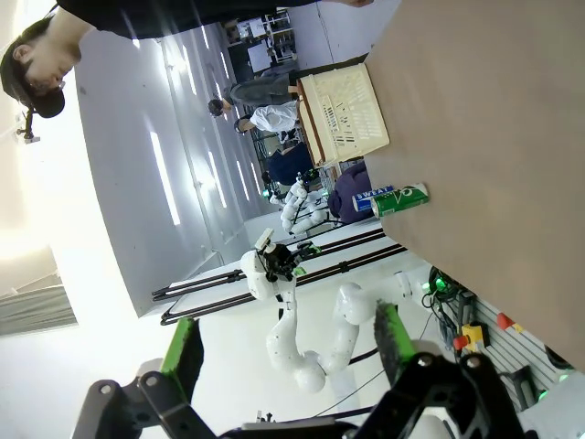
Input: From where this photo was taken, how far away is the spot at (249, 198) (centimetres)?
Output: The spot at (249, 198) appears at a camera distance of 632.8 centimetres.
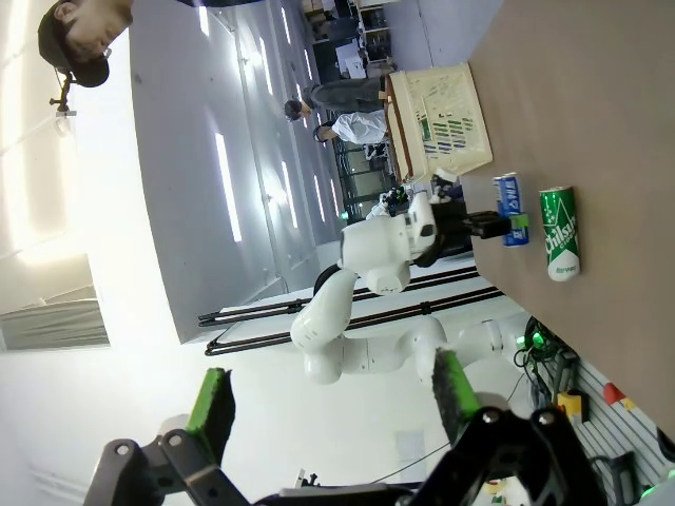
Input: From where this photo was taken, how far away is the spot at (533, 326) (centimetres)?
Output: The spot at (533, 326) appears at a camera distance of 98.3 centimetres.
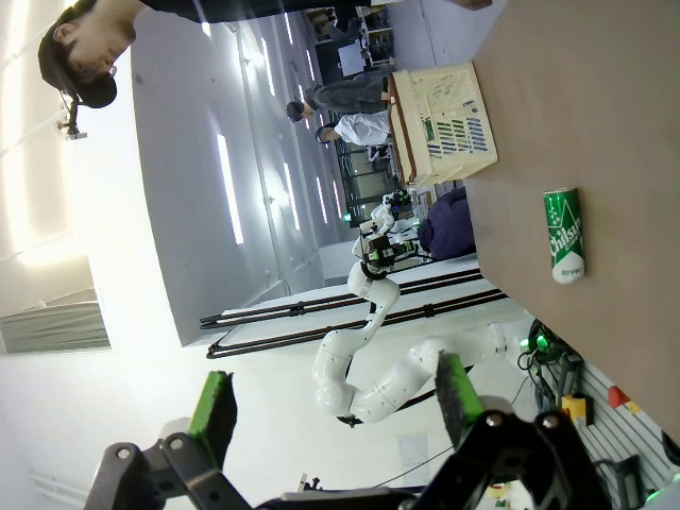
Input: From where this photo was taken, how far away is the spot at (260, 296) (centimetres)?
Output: The spot at (260, 296) appears at a camera distance of 364.4 centimetres.
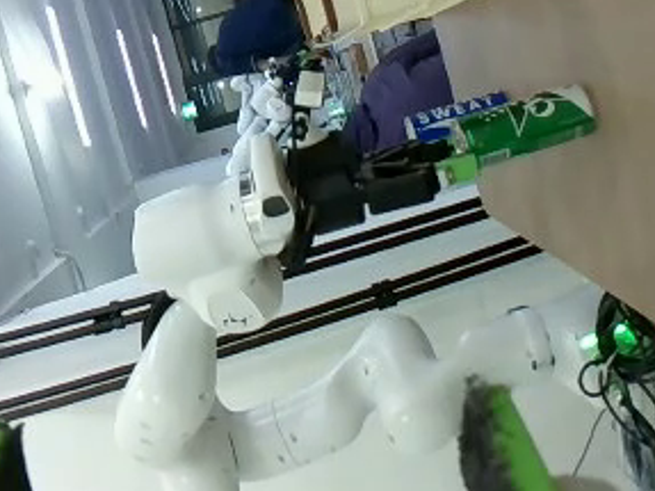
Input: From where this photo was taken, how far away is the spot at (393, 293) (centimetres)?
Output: The spot at (393, 293) appears at a camera distance of 183.0 centimetres.
